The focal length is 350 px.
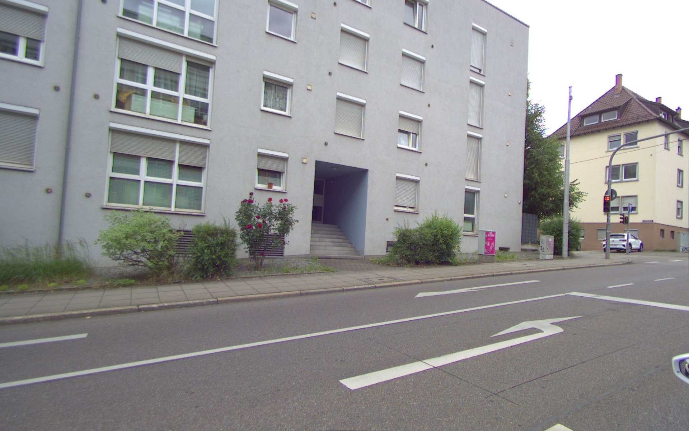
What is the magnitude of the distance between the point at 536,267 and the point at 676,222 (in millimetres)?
32383

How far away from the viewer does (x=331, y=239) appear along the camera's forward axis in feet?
49.9

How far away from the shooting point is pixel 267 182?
501 inches

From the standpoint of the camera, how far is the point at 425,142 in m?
16.7

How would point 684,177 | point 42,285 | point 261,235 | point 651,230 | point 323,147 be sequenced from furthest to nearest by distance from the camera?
point 684,177, point 651,230, point 323,147, point 261,235, point 42,285

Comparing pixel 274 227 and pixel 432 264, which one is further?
pixel 432 264

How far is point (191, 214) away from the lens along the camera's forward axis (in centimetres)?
1147

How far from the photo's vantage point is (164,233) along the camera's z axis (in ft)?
29.0

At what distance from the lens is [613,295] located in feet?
25.2

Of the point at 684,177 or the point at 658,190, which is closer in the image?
the point at 658,190

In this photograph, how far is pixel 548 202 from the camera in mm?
21172

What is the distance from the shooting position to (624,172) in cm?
3566

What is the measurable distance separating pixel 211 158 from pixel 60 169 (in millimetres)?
3991

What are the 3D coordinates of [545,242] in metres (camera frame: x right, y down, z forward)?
(9.41, 1.13, 16.75)

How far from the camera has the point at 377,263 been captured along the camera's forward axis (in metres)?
12.7

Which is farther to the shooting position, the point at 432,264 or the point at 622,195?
the point at 622,195

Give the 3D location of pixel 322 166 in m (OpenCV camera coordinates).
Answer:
(-1.10, -2.19, 15.53)

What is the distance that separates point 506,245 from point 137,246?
59.4 feet

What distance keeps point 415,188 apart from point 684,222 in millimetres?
35480

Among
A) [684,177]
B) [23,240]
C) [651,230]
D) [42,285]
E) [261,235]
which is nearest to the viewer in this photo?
[42,285]

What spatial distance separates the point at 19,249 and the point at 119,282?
2.18 m

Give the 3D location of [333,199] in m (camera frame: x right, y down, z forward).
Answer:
(-0.68, -0.90, 17.41)

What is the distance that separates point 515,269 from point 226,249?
9735mm
